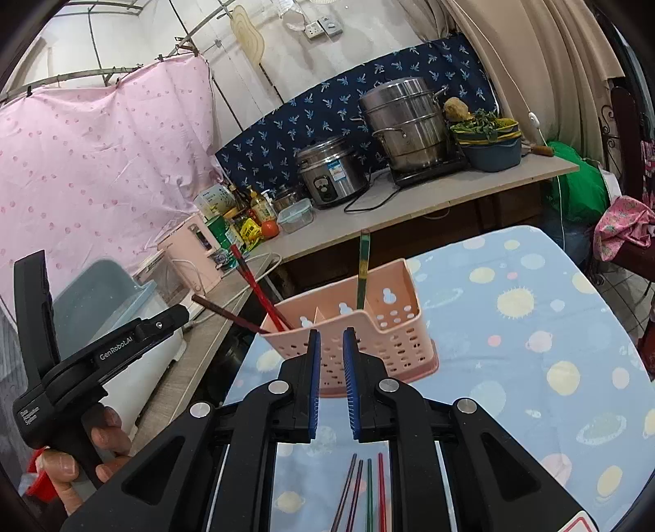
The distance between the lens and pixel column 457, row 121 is 74.2 centimetres.
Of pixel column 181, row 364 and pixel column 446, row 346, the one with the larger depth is pixel column 181, row 364.
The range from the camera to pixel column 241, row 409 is 6.5 centimetres.
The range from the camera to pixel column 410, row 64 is 80.2 centimetres.
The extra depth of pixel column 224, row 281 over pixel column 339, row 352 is 52.5 centimetres.
